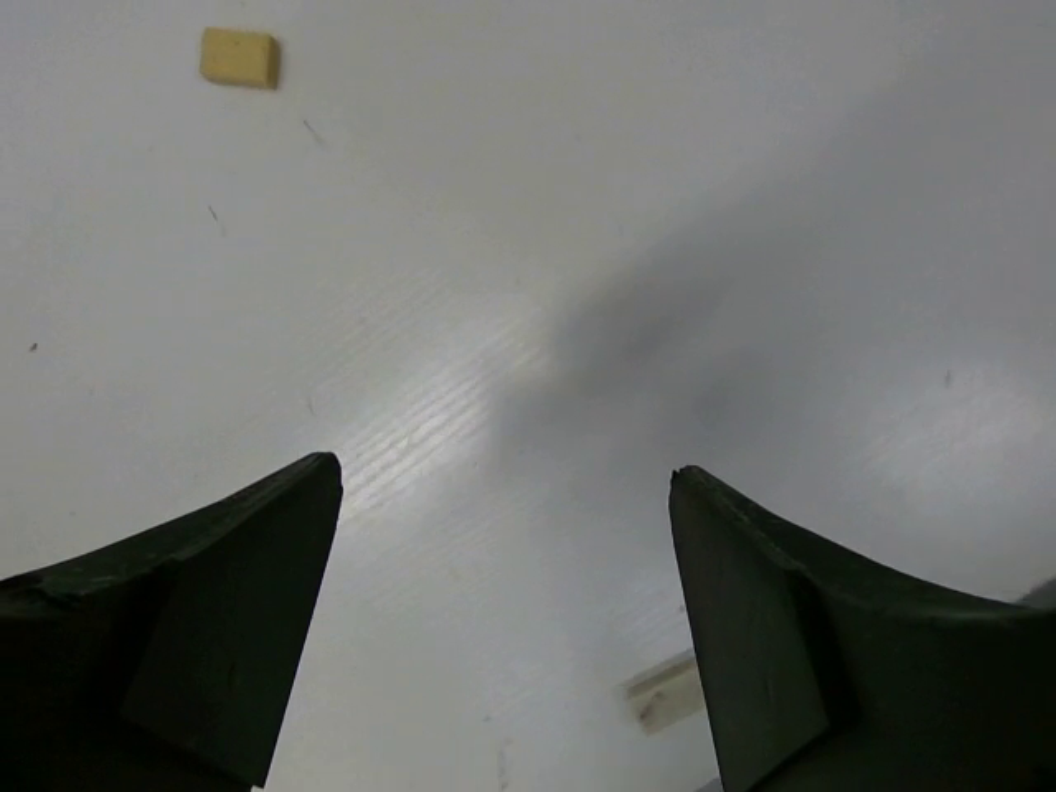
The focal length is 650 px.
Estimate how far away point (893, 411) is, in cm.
30.6
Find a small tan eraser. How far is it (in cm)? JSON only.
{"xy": [236, 56], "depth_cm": 30.1}
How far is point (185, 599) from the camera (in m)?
0.085
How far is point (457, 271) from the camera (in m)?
0.313
